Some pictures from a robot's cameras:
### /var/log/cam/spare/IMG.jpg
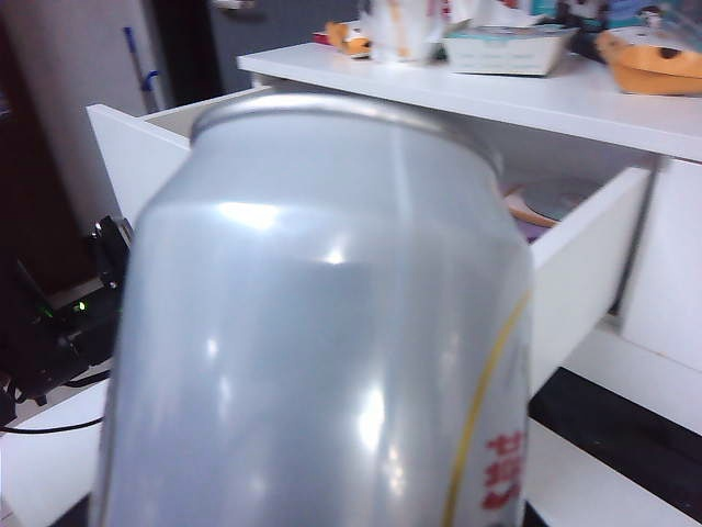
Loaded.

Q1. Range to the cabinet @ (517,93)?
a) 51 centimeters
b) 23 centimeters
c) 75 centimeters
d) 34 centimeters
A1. a) 51 centimeters

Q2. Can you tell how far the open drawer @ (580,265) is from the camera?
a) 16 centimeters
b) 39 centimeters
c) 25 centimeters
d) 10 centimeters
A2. b) 39 centimeters

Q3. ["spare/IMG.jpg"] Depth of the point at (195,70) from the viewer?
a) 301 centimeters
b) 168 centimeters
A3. b) 168 centimeters

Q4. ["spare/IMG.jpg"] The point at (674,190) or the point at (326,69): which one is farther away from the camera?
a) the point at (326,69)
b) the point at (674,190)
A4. a) the point at (326,69)

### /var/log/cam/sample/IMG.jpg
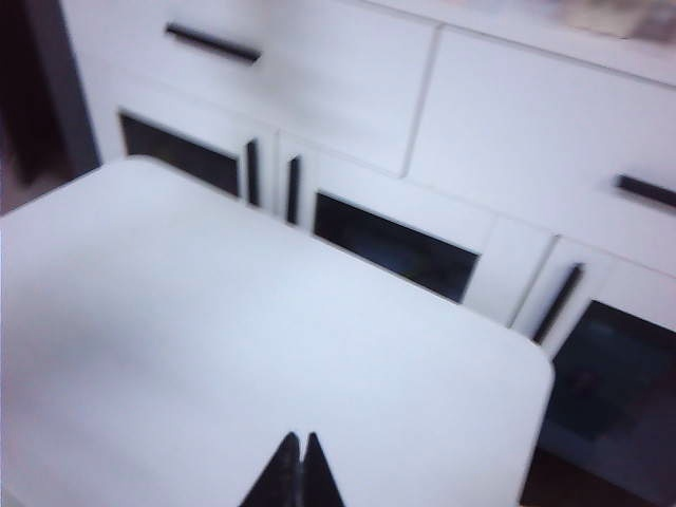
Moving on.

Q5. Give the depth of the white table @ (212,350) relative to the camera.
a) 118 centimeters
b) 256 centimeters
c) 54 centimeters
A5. c) 54 centimeters

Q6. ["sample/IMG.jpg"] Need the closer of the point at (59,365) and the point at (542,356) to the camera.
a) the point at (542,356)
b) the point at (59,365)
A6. b) the point at (59,365)

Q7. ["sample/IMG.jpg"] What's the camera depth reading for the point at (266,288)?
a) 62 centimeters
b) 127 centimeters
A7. a) 62 centimeters

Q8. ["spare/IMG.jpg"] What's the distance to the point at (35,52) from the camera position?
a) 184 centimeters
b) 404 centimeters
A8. a) 184 centimeters

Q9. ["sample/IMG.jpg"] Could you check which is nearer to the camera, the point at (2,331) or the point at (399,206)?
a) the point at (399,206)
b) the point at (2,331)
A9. b) the point at (2,331)

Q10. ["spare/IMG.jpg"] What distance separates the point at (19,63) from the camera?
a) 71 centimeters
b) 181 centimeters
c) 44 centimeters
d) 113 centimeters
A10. b) 181 centimeters

